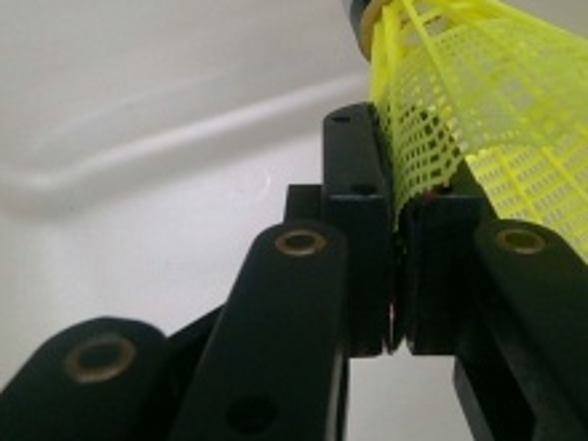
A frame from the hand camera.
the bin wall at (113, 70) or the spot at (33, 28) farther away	The bin wall at (113, 70)
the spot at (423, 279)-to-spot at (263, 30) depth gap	13 cm
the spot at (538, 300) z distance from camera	7 cm
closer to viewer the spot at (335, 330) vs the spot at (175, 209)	The spot at (335, 330)
